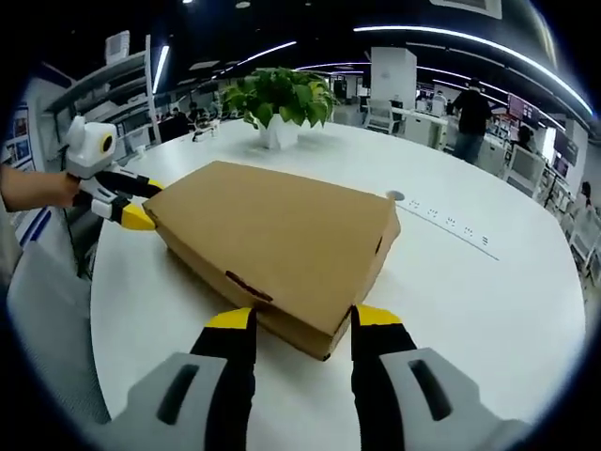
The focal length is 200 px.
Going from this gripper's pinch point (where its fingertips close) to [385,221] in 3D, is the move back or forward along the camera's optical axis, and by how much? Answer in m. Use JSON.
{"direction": "forward", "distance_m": 0.031}

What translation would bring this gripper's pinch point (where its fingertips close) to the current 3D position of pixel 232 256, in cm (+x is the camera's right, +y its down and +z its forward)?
(-6.1, -3.1, 1.0)

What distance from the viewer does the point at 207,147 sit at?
816 mm

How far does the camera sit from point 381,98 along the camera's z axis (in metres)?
4.25

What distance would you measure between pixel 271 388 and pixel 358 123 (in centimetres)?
477.9

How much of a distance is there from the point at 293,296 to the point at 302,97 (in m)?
0.56

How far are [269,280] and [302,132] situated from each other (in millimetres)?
872

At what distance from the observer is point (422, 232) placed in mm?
281

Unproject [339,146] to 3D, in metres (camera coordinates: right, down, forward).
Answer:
(0.138, -0.273, 0.666)

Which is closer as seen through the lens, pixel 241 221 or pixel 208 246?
pixel 208 246

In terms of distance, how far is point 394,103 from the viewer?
3972mm

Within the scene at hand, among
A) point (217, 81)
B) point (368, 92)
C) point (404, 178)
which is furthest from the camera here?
point (217, 81)

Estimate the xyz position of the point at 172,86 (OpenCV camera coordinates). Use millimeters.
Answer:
(-4163, -4372, 4251)

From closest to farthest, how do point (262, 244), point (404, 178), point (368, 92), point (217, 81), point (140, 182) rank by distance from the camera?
point (262, 244)
point (140, 182)
point (404, 178)
point (368, 92)
point (217, 81)

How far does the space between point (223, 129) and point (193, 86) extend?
5.91 metres

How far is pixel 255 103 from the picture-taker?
20.56 inches

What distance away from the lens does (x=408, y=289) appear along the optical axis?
0.662ft

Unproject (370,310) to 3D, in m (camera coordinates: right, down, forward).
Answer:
(0.037, 0.048, 0.094)

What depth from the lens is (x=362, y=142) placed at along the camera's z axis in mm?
709

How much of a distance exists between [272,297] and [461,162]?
0.89 metres

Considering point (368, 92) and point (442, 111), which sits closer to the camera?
point (442, 111)

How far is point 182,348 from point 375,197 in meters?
0.26

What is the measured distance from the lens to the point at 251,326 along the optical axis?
86 millimetres

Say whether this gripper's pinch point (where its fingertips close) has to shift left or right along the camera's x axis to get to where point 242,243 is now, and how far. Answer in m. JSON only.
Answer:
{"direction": "left", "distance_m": 0.056}

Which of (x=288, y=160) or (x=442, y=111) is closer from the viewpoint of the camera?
(x=288, y=160)

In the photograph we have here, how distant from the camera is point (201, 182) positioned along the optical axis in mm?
243

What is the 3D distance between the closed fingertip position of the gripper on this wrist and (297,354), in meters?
0.08
